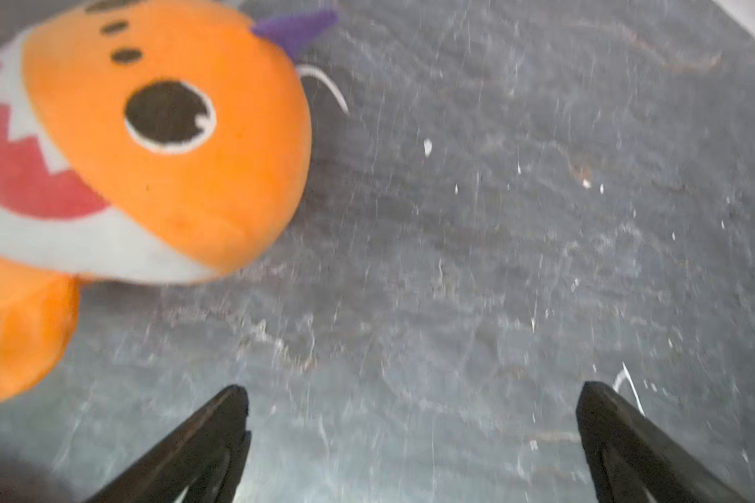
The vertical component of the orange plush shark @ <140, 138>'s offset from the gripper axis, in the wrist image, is 62mm up.
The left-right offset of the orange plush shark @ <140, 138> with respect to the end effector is 83mm left.
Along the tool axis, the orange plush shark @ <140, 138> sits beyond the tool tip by 40mm.
